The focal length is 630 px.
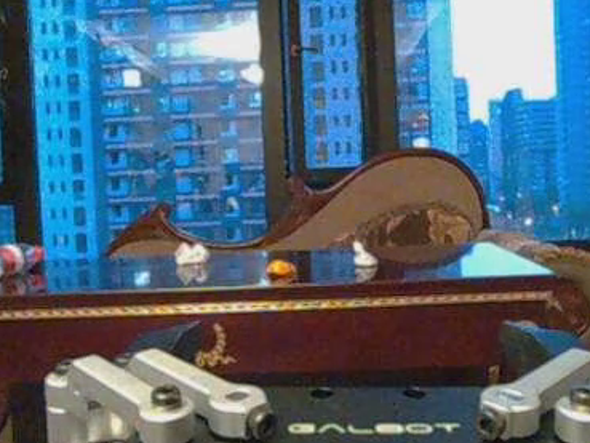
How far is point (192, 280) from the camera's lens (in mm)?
1104

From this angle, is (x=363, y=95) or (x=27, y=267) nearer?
(x=27, y=267)

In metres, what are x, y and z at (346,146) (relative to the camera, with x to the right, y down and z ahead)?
(0.274, -0.396, 3.259)

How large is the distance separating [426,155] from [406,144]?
0.765m

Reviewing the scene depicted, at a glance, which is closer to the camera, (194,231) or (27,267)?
(27,267)

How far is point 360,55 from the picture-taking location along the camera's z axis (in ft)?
10.557

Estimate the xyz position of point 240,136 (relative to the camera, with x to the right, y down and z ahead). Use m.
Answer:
(-0.281, -0.454, 3.334)

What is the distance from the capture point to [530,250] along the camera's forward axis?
181.4 cm

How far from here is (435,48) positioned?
10.570 ft

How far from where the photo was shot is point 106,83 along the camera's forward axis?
332.2cm

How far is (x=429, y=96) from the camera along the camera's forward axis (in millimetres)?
3245

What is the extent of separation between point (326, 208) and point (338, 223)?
8.0 cm

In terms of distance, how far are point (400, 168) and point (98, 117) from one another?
5.620 ft

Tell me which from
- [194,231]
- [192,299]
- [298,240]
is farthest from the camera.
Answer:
[194,231]

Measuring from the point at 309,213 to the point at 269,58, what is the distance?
3.650ft

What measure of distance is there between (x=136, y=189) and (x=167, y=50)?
75.4 cm

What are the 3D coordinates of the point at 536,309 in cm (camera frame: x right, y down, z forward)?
(39.0, 14.1, 99.9)

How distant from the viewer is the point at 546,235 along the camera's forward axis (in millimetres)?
3273

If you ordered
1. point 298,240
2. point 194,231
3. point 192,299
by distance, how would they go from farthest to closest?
point 194,231 > point 298,240 > point 192,299

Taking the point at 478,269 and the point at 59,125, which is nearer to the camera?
the point at 478,269

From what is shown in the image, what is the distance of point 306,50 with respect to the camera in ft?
10.491

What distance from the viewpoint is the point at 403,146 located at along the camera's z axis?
326.7cm

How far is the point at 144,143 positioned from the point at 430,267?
250.7 cm
